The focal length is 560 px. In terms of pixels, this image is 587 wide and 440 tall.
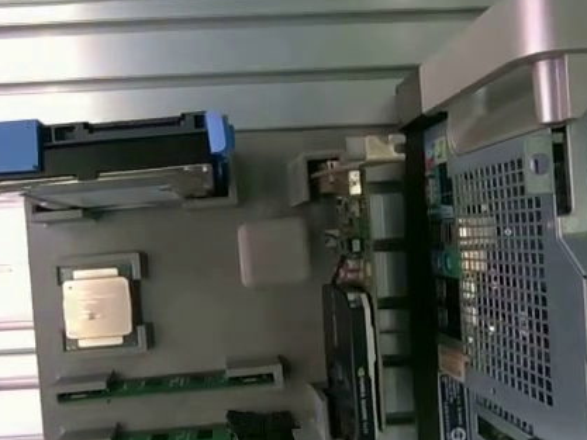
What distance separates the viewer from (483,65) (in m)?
0.26

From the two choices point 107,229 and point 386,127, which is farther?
point 386,127

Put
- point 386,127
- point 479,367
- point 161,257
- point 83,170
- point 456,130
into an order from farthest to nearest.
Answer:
point 386,127, point 161,257, point 456,130, point 479,367, point 83,170

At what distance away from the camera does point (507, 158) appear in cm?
27.7

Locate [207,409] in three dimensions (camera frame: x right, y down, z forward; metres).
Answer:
(-0.057, 0.126, 0.361)

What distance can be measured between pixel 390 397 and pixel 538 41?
0.25 meters

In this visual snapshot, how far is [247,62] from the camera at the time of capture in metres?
0.38

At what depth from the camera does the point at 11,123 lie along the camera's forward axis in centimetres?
20.8

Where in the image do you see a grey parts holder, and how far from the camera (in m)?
[207,305], 0.364 m

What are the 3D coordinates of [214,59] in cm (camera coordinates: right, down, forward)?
(-5.5, -11.1, 37.9)

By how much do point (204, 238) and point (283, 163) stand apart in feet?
0.24

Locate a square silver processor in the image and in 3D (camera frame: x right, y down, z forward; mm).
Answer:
(100, 305), at (-123, 55, 342)

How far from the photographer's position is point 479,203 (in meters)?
0.31

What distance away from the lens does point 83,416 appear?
0.35 m

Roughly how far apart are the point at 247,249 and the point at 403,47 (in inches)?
9.08

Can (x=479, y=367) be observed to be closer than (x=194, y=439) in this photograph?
Yes

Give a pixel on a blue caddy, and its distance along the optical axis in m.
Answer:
(95,156), 0.216 m

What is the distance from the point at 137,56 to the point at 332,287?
205mm

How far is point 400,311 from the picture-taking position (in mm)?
387

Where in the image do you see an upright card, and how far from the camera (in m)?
(354, 361), 0.303 m

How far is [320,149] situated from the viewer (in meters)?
0.38
